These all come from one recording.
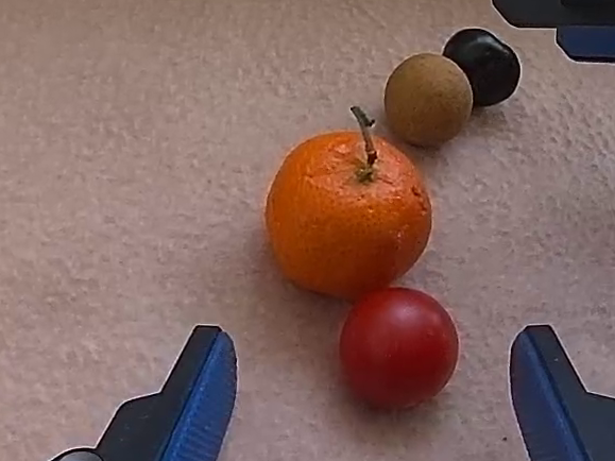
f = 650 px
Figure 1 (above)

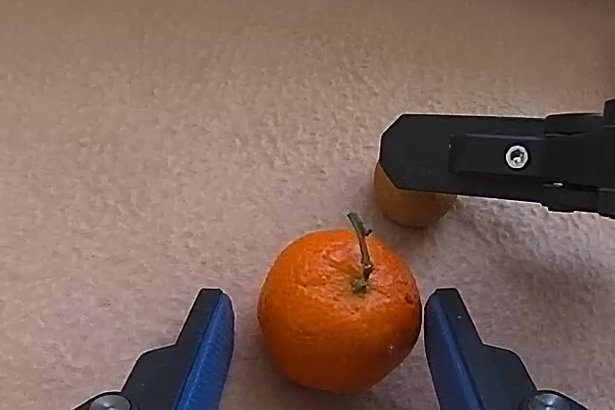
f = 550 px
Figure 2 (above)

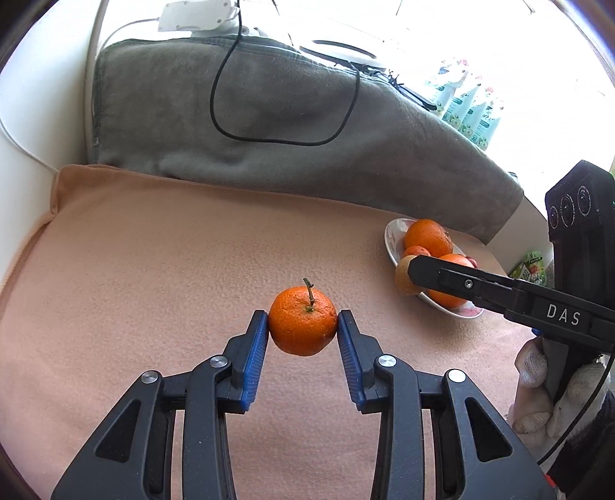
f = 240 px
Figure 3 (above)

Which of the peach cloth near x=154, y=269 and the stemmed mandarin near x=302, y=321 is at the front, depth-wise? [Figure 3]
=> The stemmed mandarin is in front.
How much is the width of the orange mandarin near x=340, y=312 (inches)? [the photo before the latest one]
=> Around 1.4 in across.
